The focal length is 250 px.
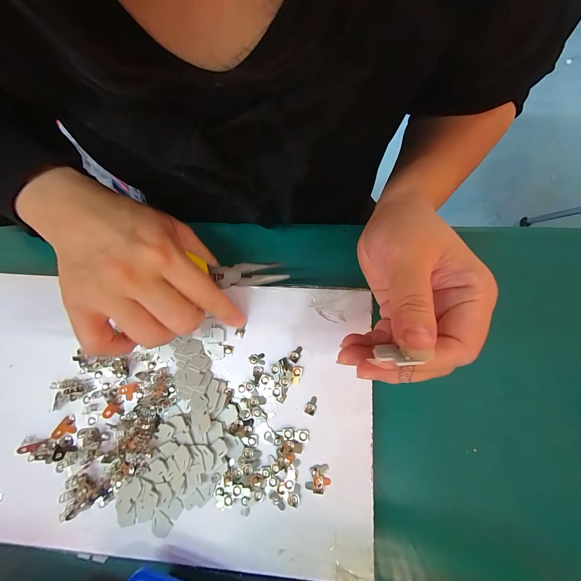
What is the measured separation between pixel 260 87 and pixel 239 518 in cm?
29.2

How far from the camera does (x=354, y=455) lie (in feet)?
0.617

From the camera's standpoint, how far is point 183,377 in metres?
0.197

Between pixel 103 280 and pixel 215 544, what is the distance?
0.650ft

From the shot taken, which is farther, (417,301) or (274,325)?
(274,325)

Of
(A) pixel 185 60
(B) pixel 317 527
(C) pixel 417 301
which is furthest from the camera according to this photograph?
(B) pixel 317 527

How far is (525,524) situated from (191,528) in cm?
34.0

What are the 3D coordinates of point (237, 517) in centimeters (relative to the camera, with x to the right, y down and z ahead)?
(-3.8, 16.6, 18.4)

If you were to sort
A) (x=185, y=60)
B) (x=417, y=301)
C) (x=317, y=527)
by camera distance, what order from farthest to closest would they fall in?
(x=317, y=527)
(x=185, y=60)
(x=417, y=301)

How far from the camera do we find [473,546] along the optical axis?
0.289 m

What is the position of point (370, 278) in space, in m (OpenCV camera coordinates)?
(0.062, -0.009, 0.196)

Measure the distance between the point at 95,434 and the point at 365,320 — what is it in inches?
9.25

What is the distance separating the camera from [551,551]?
0.243m

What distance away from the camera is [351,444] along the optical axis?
19.1 cm

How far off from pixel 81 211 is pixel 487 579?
50.7cm

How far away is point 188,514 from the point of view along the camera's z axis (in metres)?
0.186

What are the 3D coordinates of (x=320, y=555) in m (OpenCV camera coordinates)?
(0.021, 0.183, 0.175)

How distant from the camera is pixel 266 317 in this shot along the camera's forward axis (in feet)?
0.715

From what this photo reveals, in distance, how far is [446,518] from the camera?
0.322 m

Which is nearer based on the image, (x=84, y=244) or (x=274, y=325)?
(x=84, y=244)

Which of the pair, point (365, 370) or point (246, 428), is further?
point (246, 428)

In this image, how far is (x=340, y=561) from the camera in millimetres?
172

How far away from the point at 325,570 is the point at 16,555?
0.930 feet
